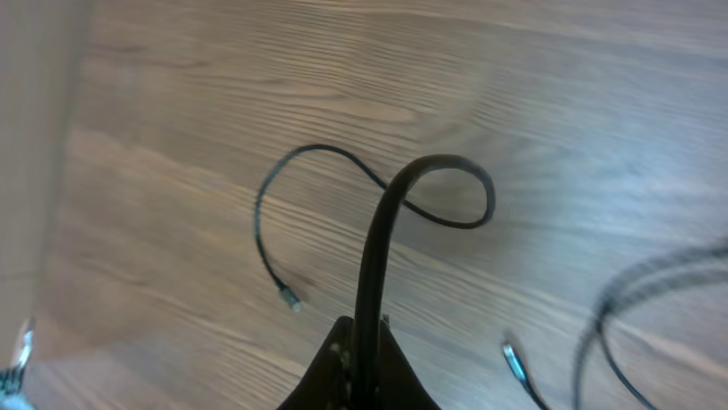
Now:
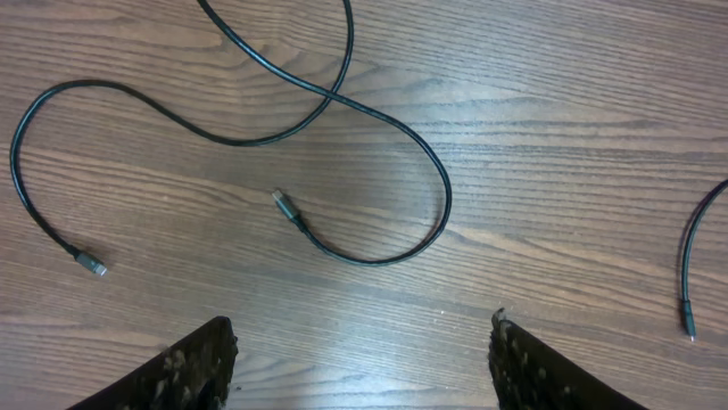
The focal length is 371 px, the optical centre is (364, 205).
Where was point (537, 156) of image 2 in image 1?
out of view
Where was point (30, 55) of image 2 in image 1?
[265, 120]
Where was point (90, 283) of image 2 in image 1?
[267, 307]
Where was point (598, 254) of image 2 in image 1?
out of view
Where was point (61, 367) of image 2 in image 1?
[229, 374]
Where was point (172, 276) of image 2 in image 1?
[333, 317]
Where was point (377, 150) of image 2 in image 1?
[553, 234]
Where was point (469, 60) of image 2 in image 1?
[675, 153]
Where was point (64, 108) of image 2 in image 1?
[279, 162]
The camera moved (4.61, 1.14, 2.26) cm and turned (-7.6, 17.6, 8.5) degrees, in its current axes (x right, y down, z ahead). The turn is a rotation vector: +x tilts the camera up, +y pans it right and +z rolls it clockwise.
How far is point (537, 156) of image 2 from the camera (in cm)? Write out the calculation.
In image 1: out of view, so can't triangulate
Depth by eye ≈ 31.8 cm
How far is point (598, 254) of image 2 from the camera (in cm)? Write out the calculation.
In image 1: out of view, so can't triangulate
Depth by eye ≈ 33.3 cm
